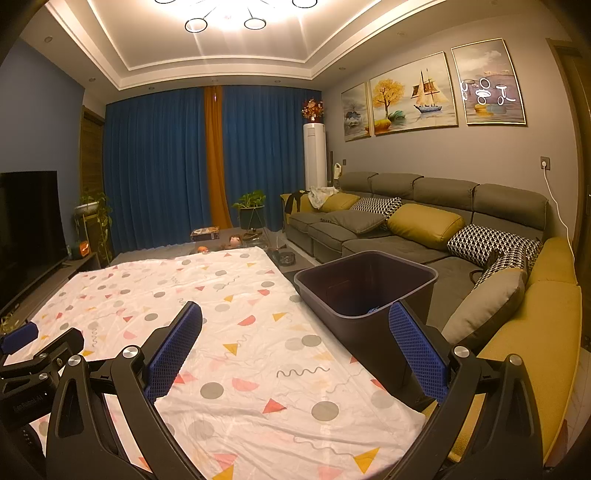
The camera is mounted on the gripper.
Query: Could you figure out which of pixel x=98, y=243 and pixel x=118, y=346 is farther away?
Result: Pixel x=98, y=243.
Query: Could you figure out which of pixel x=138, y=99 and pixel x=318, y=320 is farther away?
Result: Pixel x=138, y=99.
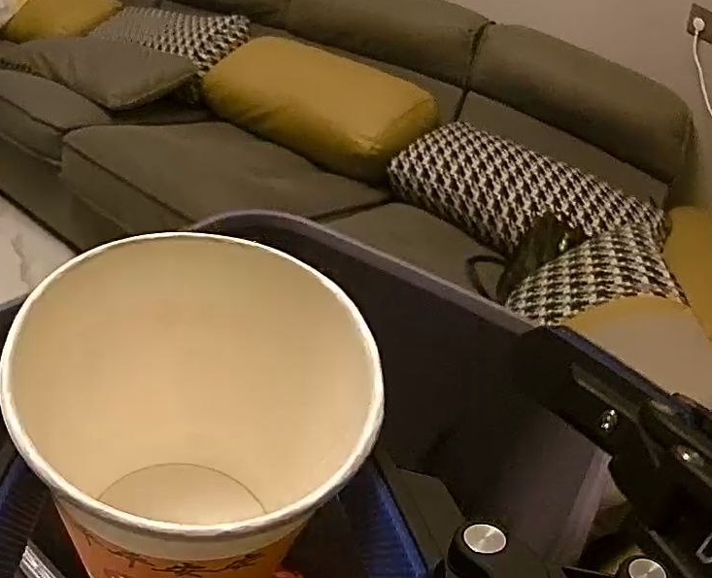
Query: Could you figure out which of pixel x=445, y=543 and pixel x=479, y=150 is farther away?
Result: Pixel x=479, y=150.
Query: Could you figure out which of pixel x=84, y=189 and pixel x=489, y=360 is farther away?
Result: Pixel x=84, y=189.
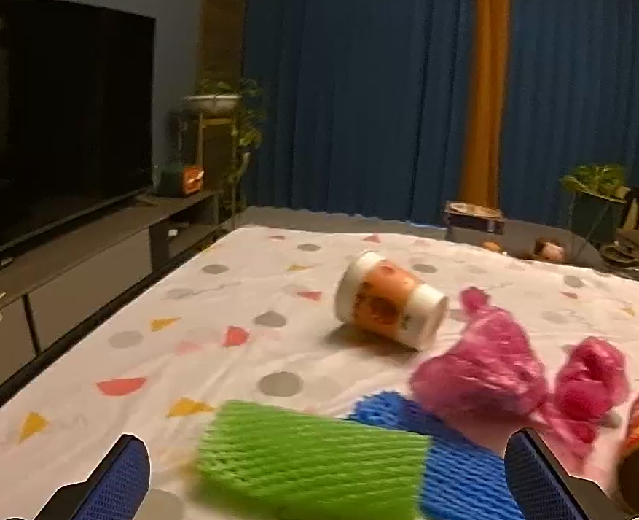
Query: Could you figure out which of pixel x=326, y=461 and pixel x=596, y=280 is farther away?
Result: Pixel x=596, y=280.
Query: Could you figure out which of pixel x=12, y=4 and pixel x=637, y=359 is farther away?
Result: Pixel x=12, y=4.
